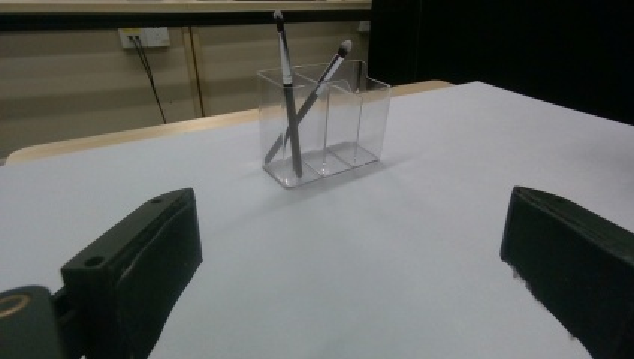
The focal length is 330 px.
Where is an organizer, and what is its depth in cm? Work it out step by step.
Location: (341, 123)
Endpoints: (261, 130), (386, 118)
Span in the image = √((386 - 261)² + (130 - 118)²) = 126 px
True span ≈ 13.1 cm
Depth = focal length × true span / span in the image = 330 × 13.1 / 126 = 34.3 cm
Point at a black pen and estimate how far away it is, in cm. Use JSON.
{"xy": [346, 45], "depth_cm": 26.1}
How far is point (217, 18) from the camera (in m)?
1.005
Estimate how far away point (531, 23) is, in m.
1.031
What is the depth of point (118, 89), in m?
1.258
